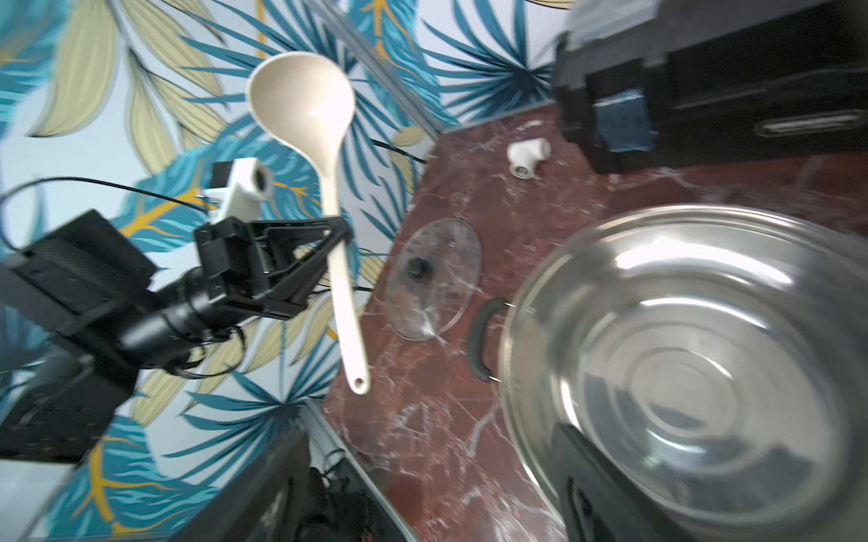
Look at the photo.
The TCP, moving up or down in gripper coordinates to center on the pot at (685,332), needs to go 10.8 cm down.
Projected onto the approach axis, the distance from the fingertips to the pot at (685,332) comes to 19.0 cm.
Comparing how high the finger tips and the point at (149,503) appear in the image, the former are higher.
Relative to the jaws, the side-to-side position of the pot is 26.4 cm right.
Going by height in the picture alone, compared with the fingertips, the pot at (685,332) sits higher.
